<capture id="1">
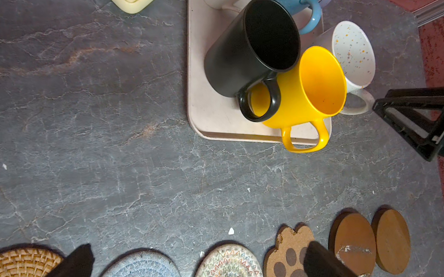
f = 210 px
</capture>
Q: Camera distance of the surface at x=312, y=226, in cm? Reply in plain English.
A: The camera is separated from the surface at x=312, y=226 by 38 cm.
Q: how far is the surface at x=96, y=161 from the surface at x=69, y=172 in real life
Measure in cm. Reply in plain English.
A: The 3D distance between the surface at x=69, y=172 and the surface at x=96, y=161 comes to 3 cm.
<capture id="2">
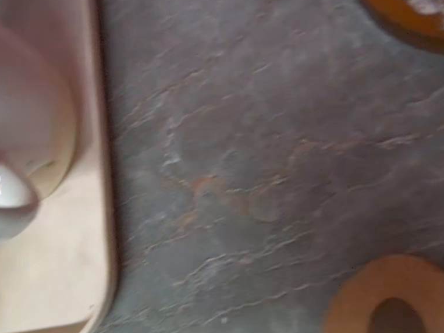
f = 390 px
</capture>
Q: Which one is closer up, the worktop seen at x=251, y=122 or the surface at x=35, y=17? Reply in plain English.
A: Of the worktop seen at x=251, y=122 and the surface at x=35, y=17, the one in front from the camera's view is the worktop seen at x=251, y=122.
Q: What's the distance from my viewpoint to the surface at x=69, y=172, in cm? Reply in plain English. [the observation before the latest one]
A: Measured from the camera, the surface at x=69, y=172 is 22 cm away.
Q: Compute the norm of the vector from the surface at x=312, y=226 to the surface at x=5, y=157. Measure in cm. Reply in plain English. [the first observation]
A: The surface at x=5, y=157 lies at a distance from the surface at x=312, y=226 of about 42 cm.
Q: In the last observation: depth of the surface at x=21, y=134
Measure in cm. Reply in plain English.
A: Along the camera's viewing axis, the surface at x=21, y=134 is 17 cm out.
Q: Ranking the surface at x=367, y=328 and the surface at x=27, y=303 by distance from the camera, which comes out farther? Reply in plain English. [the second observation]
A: Between the surface at x=367, y=328 and the surface at x=27, y=303, the one lying at greater depth is the surface at x=27, y=303.
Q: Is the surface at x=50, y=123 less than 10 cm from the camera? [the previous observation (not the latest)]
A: no
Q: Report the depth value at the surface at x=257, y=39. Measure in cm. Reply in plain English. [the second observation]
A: From the lens, the surface at x=257, y=39 is about 19 cm away.
